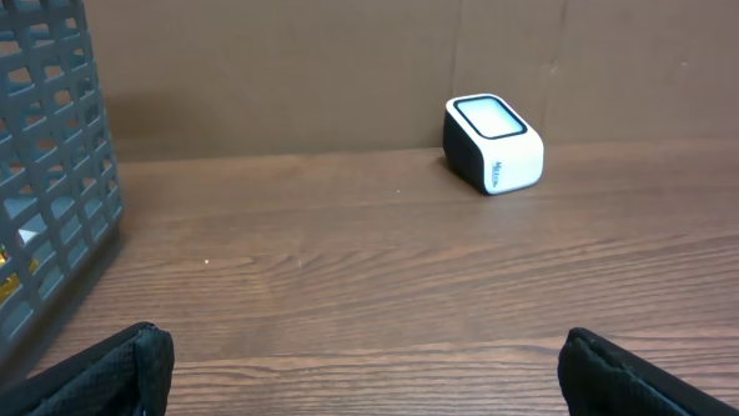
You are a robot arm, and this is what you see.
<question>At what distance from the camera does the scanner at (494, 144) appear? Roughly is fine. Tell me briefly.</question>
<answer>The scanner at (494, 144) sits about 48 cm away.</answer>
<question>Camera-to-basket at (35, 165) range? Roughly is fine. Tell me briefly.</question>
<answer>Around 27 cm.</answer>
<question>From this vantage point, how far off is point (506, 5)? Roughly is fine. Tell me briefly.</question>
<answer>54 cm, roughly.</answer>
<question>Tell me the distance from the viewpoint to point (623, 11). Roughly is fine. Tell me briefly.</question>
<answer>Point (623, 11) sits about 55 cm away.</answer>
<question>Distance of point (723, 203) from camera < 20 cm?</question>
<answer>No</answer>
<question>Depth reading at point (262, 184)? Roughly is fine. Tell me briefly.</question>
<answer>Point (262, 184) sits about 54 cm away.</answer>
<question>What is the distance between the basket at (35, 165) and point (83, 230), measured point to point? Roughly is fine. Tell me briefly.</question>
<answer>8 cm or so.</answer>
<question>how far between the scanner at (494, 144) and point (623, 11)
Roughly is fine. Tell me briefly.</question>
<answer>About 29 cm, straight-line.</answer>
